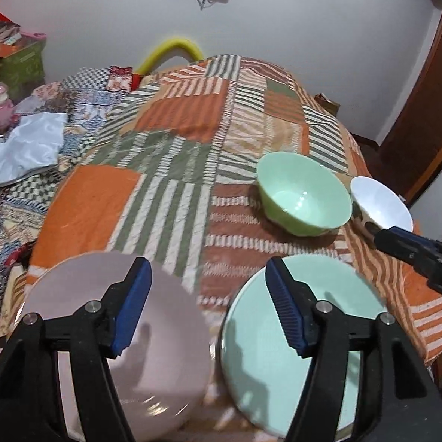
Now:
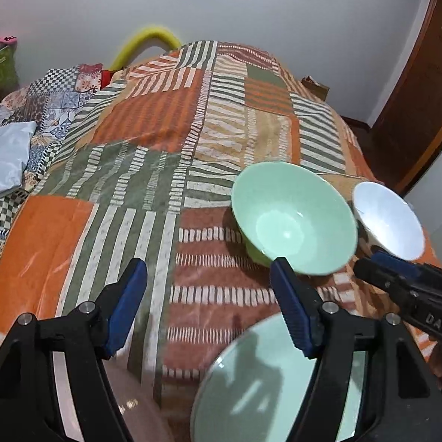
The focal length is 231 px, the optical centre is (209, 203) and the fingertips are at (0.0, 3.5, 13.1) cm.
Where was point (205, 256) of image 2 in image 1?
[234, 215]
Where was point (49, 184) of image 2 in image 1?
[98, 158]
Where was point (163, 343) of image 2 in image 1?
[200, 275]
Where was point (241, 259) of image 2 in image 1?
[262, 219]
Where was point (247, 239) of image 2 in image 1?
[269, 203]
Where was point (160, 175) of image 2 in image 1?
[196, 158]
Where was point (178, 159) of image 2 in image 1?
[210, 148]
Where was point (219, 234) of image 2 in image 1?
[244, 201]
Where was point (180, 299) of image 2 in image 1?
[214, 244]
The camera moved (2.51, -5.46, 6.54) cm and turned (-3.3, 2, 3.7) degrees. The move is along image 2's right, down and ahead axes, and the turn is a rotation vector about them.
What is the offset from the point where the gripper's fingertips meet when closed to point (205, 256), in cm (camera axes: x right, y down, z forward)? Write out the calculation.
Match in image 1: (234, 215)
Lens distortion: small
Without the rotation = (234, 215) rotated by (3.3, -2, -3.7) degrees = (226, 200)
Parallax in y = 200 - 256 = -56 px
Pixels from centre = 200 - 203 = -3 px
Depth = (focal length × move down - pixels from centre × move ahead) / parallax = (231 × (-5.46) - (-3) × 6.54) / (-56) = (-1261.26 - (-19.62)) / (-56) = -1241.64 / (-56) = 22.2 cm
Right of the camera = (x - centre x) × depth / focal length = (205 - 209) × 22.2 / 231 = -0.4 cm
Down from the camera = (y - centre y) × depth / focal length = (256 - 203) × 22.2 / 231 = 5.1 cm
Offset = (right, down, depth) - fingertips = (-0.4, 5.1, 22.2) - (0.0, 3.5, 13.1) = (-0.4, 1.6, 9.1) cm
Between the fingers? no
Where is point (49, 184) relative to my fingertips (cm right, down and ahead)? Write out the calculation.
Match in image 1: (98, 158)
Lens distortion: too large to triangulate
Estimated depth ≈ 26.5 cm
Right of the camera ≈ -22.5 cm
Down from the camera ≈ -2.6 cm
Offset = (right, down, depth) - fingertips = (-22.5, -2.6, 26.5) - (0.0, 3.5, 13.1) = (-22.5, -6.1, 13.4) cm
Between the fingers? no
